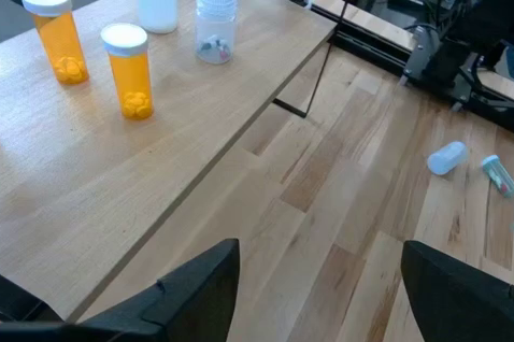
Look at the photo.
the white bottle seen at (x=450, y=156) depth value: 0.50 metres
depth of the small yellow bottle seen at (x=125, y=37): 0.21 metres
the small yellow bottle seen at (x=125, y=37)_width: 0.02 metres
